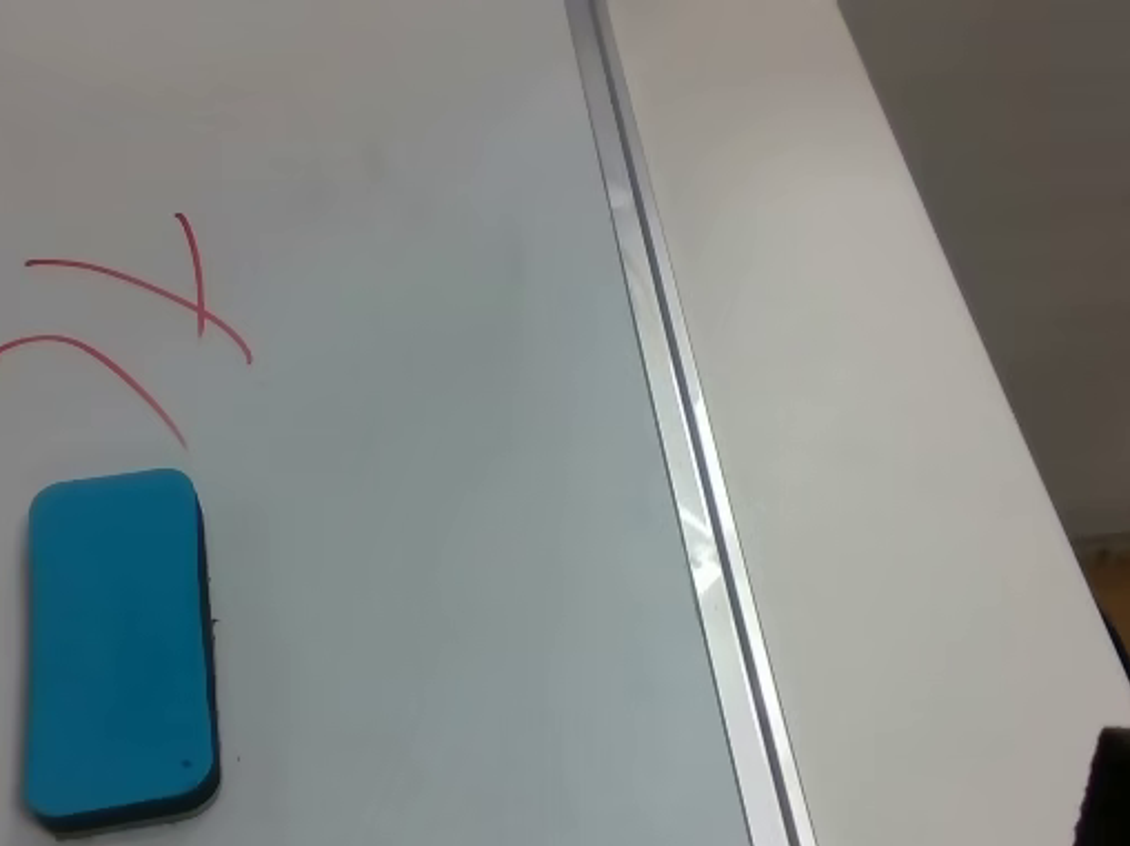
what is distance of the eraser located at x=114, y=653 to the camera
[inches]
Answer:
Roughly 15.6 in.
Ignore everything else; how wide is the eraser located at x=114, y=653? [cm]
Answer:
Roughly 5.4 cm.
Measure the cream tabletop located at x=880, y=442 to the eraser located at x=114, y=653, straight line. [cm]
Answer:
It's about 27.4 cm.
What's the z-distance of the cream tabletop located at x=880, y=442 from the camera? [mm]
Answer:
About 487 mm.
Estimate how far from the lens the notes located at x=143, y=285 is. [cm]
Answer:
It's roughly 52.6 cm from the lens.
